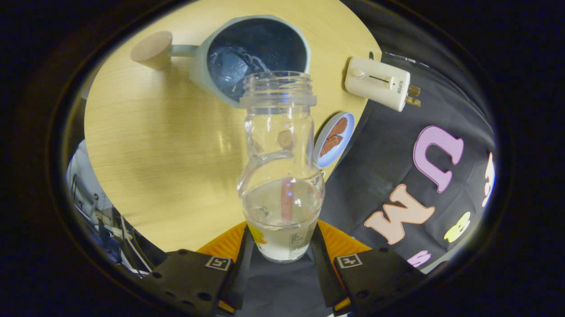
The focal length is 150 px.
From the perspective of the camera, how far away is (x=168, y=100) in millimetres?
133

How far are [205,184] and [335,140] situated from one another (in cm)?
40.9

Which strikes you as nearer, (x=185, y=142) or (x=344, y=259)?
(x=344, y=259)

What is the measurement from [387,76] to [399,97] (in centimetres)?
6.3

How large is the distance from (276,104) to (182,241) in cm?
47.8

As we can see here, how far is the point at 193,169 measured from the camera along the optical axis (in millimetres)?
216

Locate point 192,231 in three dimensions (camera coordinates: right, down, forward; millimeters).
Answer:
(-243, 223, 292)

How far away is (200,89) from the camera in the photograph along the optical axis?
15.5cm

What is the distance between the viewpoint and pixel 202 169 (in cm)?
22.9

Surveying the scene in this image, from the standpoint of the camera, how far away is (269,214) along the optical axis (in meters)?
0.085

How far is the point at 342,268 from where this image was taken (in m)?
0.053

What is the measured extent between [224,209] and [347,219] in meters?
0.747

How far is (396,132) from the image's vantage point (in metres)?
0.570

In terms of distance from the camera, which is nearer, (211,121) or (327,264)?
(327,264)

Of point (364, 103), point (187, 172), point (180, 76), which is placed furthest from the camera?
point (364, 103)

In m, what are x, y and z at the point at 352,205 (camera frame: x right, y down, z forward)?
(0.404, 0.309, 0.745)

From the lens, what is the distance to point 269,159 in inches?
3.23

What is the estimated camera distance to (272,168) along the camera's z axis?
0.083 m

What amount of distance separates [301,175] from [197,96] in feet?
0.600

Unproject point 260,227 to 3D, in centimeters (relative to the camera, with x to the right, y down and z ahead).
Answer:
(-1.6, 5.5, 9.1)

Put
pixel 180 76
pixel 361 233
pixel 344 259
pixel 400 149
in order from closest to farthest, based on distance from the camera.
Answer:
pixel 344 259 < pixel 180 76 < pixel 400 149 < pixel 361 233

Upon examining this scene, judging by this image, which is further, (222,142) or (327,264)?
(222,142)

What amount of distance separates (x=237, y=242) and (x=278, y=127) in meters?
0.102
